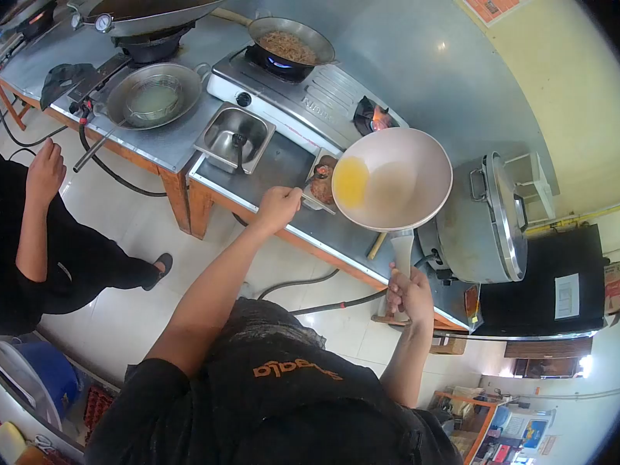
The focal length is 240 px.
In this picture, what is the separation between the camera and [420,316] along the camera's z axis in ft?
1.184

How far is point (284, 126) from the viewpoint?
65.7 centimetres

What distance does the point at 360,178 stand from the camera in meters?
0.643

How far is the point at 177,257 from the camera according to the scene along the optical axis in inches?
50.50

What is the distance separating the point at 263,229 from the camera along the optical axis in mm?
404

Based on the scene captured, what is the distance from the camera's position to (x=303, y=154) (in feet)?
2.393

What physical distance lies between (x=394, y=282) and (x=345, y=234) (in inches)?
14.06

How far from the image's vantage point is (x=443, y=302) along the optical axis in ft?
3.134

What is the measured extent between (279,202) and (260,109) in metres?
0.383

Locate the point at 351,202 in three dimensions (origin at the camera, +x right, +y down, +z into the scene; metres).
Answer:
(0.110, -0.079, 0.626)

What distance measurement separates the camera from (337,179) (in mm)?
628

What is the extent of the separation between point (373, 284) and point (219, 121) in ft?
2.478

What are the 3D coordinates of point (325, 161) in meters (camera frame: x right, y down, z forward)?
(0.047, -0.203, 0.662)

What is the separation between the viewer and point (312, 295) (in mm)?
1668

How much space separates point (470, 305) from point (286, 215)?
121.4 cm

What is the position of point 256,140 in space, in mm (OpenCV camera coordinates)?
(-154, -269, 649)
